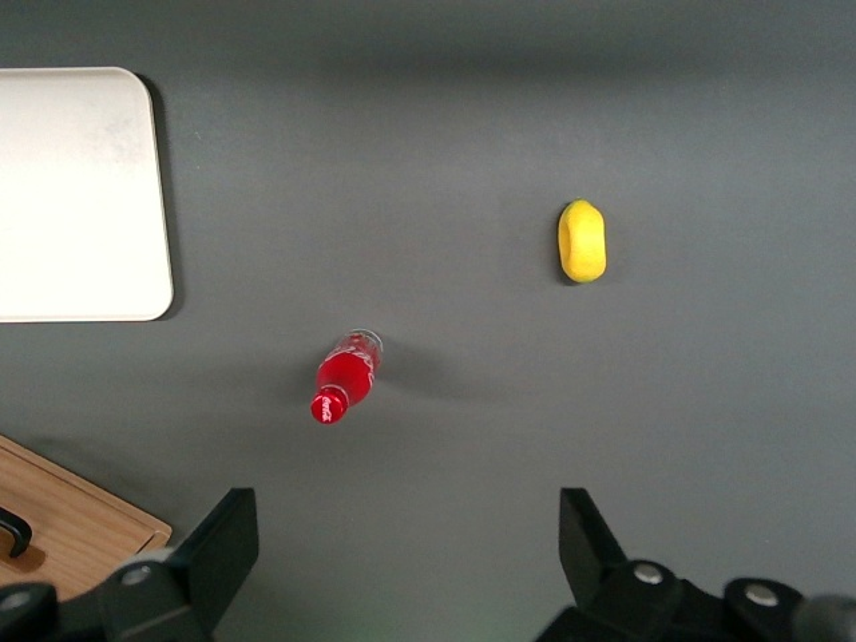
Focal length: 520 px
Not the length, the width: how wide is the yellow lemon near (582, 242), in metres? 0.052 m.
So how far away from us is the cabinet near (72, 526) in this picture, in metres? 0.571 m.
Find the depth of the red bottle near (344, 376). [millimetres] 457 mm.
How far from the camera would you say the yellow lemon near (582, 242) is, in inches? 20.8 in.
